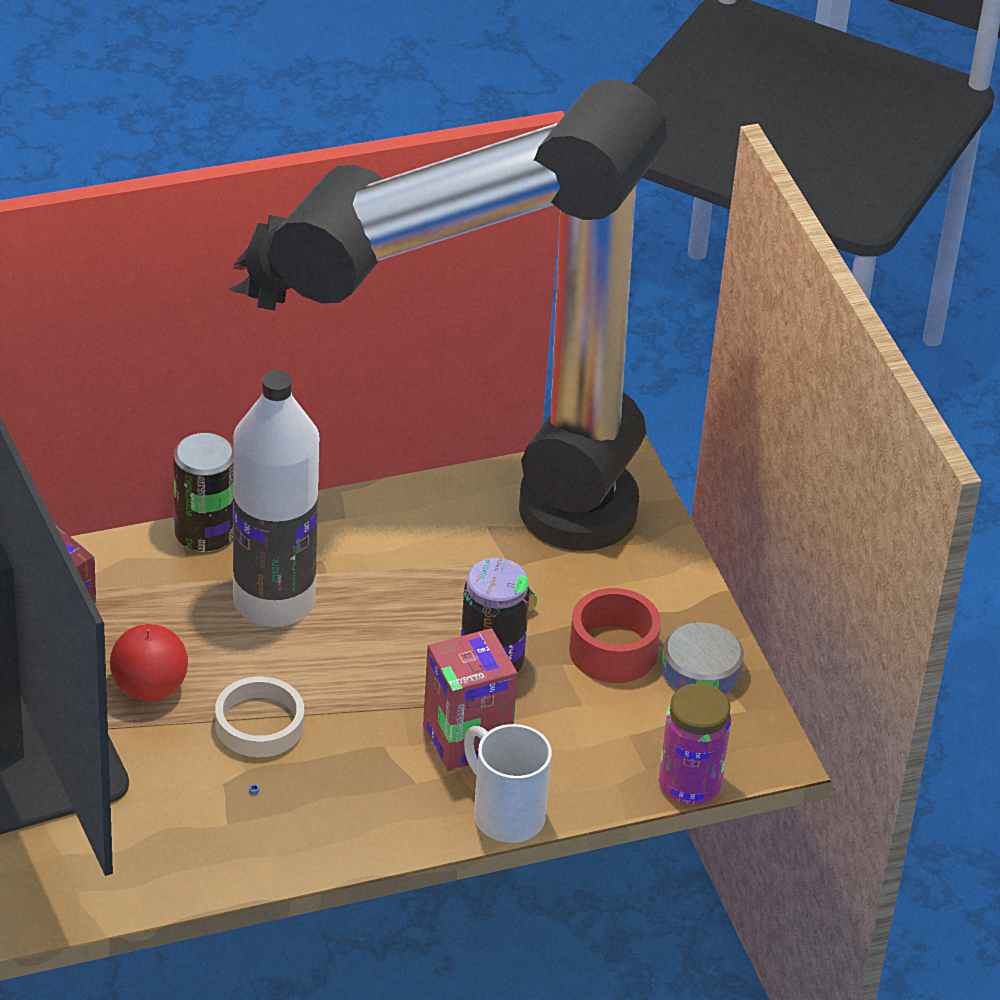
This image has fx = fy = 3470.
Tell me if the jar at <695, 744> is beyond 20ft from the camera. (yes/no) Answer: no
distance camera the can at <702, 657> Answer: 11.9ft
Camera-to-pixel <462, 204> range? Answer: 11.5ft
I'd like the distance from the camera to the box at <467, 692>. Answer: 11.4ft
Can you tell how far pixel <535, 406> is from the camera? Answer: 14.3ft
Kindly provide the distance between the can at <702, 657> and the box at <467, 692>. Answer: 1.0ft
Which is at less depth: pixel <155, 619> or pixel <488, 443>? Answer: pixel <155, 619>
